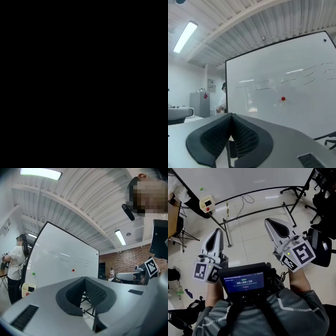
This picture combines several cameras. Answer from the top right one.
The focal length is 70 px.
The red magnet at pixel column 283, row 98 lies at roughly 2.3 ft from the camera.
In the depth comparison of the surface at column 209, row 39 and the surface at column 210, row 51, the closer one is the surface at column 209, row 39.
The camera depth at the surface at column 257, row 30 is 6.6 ft.
Seen from the camera, the surface at column 264, row 43 lies at a depth of 9.1 ft.
The camera depth at the surface at column 193, row 83 is 8.8 ft.
The Euclidean distance from the surface at column 209, row 39 to the red magnet at pixel column 283, row 98 measures 7.7 ft.
